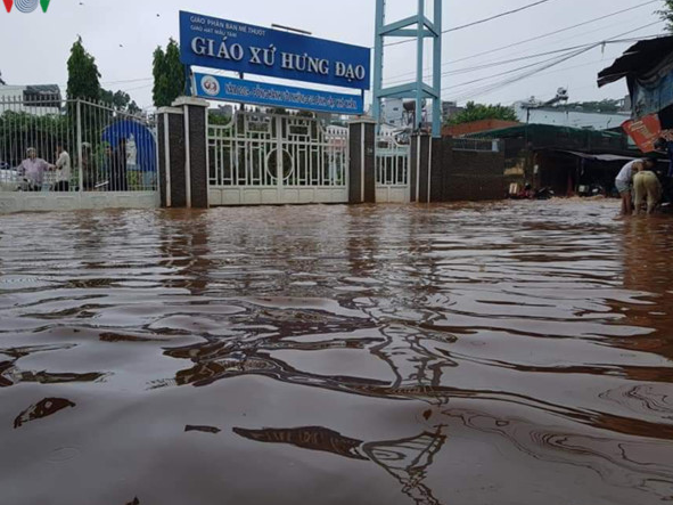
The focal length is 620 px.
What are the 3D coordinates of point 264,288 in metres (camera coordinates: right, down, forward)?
(-0.33, 0.17, 2.89)

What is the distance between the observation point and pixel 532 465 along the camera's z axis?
1.05 m

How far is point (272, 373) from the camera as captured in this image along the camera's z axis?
5.19ft

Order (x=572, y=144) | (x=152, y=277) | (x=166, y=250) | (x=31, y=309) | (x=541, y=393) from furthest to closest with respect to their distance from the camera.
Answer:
(x=572, y=144), (x=166, y=250), (x=152, y=277), (x=31, y=309), (x=541, y=393)

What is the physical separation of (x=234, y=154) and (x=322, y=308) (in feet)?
45.0

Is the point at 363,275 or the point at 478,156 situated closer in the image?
the point at 363,275

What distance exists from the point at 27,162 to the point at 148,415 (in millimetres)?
12081

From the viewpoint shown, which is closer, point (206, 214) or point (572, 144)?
point (206, 214)

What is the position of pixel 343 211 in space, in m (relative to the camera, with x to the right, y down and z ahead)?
(0.14, -0.81, 12.22)

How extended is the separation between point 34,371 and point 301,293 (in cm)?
131

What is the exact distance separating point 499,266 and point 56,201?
35.5ft

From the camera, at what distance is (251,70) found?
51.8 feet

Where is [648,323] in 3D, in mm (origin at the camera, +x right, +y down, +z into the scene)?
(1092, 247, 2130)

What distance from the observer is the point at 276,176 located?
1638 centimetres

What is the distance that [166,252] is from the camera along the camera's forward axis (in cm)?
459

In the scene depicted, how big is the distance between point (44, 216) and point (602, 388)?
409 inches

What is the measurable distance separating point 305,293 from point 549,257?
2.21 m

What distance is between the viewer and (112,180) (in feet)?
43.6

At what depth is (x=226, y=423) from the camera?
1.26 m

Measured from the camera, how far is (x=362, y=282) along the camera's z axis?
3.09 metres

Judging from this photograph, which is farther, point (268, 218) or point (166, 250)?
point (268, 218)

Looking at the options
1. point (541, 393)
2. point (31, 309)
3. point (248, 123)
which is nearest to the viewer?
point (541, 393)

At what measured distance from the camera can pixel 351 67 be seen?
17734 millimetres
